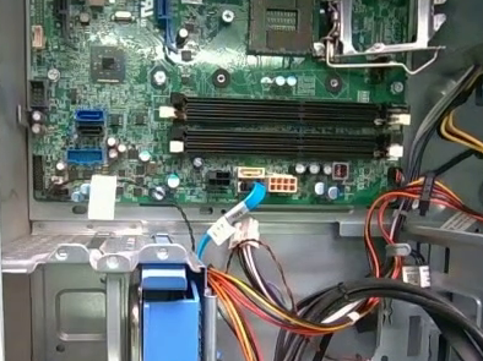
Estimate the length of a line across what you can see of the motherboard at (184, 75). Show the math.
True size ~ 24.4 cm
Endpoints: (30, 75), (405, 75)
Size in the image = 405 - 30 = 375 px
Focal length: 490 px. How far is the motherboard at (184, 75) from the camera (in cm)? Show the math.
Distance from the camera = focal length * true size / size in the image = 490 * 24.4 / 375 = 31.9 cm
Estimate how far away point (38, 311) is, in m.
0.331
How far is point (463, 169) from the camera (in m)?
0.345
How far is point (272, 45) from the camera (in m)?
0.311
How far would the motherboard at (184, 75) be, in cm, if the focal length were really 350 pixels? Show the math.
Distance from the camera = focal length * true size / size in the image = 350 * 24.4 / 375 = 22.8 cm
